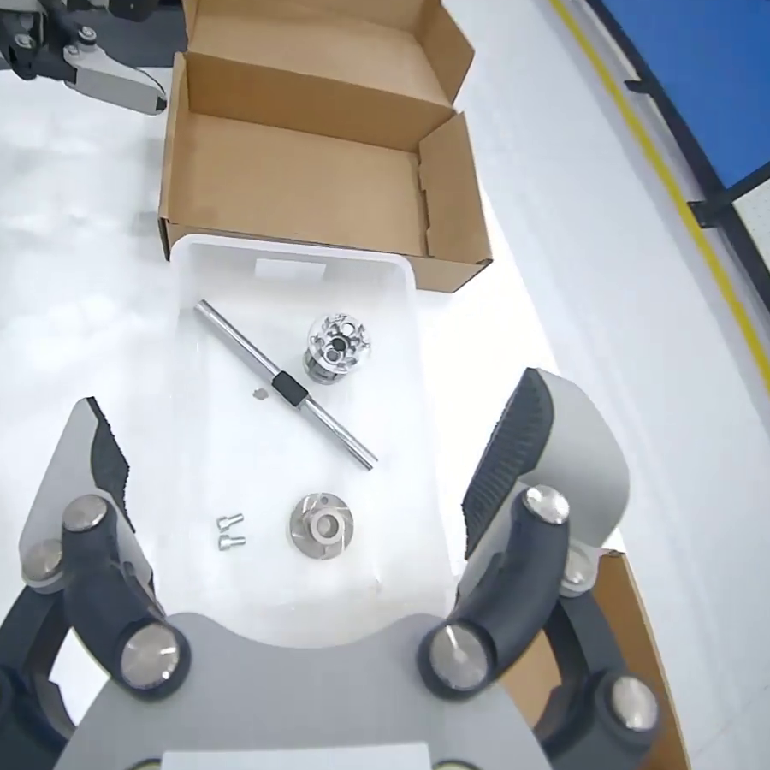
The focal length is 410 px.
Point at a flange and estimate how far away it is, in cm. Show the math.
Position in the image: (320, 526)
Edges: (321, 493), (321, 559)
Apparent size = 559 − 493 = 66 px
Real size ≈ 5.4 cm
Distance from the camera = focal length × real size ÷ apparent size = 410 × 5.4 ÷ 66 = 33.5 cm
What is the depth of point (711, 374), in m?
1.24
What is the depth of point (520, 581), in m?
0.07
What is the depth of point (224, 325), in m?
0.38
